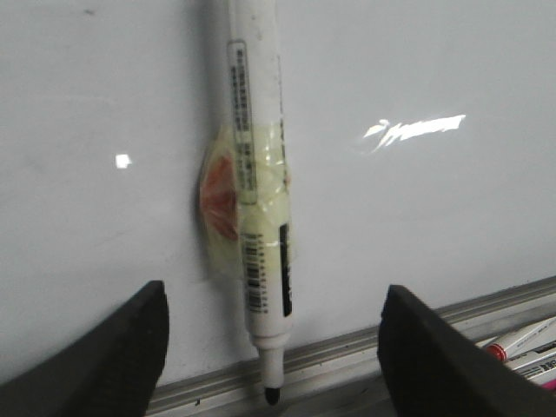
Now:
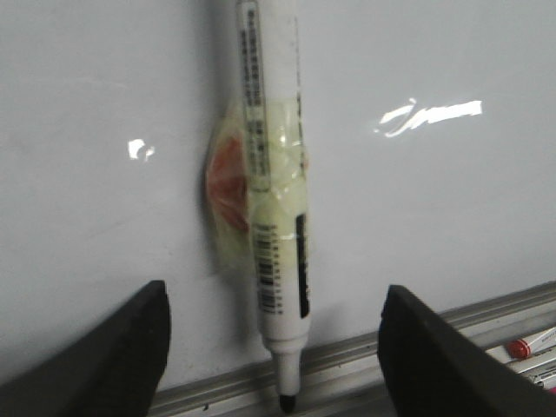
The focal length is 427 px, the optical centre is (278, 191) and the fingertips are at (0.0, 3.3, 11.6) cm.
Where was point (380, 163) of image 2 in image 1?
[357, 176]
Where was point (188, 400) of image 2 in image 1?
[181, 396]
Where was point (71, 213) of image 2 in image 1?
[78, 224]
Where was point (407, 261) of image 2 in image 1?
[384, 266]
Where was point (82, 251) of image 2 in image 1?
[86, 258]
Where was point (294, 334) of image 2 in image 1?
[279, 331]
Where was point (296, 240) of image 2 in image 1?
[280, 247]
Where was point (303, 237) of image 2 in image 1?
[286, 244]
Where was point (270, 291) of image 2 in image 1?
[257, 293]
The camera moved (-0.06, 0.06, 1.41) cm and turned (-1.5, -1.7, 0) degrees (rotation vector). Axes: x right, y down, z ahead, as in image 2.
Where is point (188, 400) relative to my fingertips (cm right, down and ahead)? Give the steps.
Same point in image 1: (181, 396)
Lens distortion: small
With the camera's turn undone = (181, 396) rotated by (1.5, 1.7, 0) degrees = (195, 381)
Shift in y = 381 - 400 = -19 px
Pixels from centre = 381 - 191 = 190 px
Depth = (focal length * move down - pixels from centre * move ahead) / shift = (427 * 0.06 - 190 * 1.41) / (-19) = (25.62 - 267.9) / (-19) = -242.28 / (-19) = 12.8 cm
Right of the camera = (x - centre x) * depth / focal length = (188 - 278) * 12.8 / 427 = -2.7 cm
Down from the camera = (y - centre y) * depth / focal length = (400 - 191) * 12.8 / 427 = 6.3 cm
Offset = (right, down, depth) - fingertips = (-2.7, 6.3, 12.8) - (0.0, 3.3, 11.6) = (-2.7, 3.0, 1.2) cm
Would the fingertips close on that exact spot? no
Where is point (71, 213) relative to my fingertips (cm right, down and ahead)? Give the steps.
Same point in image 1: (78, 224)
Lens distortion: small
With the camera's turn undone = (78, 224) rotated by (1.5, 1.7, 0) degrees = (94, 212)
Shift in x = 94 - 71 = 23 px
Pixels from centre = 94 - 278 = -184 px
Depth = (focal length * move right - pixels from centre * move ahead) / shift = (427 * (-0.06) - (-184) * 1.41) / 23 = (-25.62 - (-259.44)) / 23 = 233.82 / 23 = 10.2 cm
Right of the camera = (x - centre x) * depth / focal length = (71 - 278) * 10.2 / 427 = -4.9 cm
Down from the camera = (y - centre y) * depth / focal length = (213 - 191) * 10.2 / 427 = 0.5 cm
Offset = (right, down, depth) - fingertips = (-4.9, 0.5, 10.2) - (0.0, 3.3, 11.6) = (-4.9, -2.8, -1.4) cm
Would the fingertips close on that exact spot? no
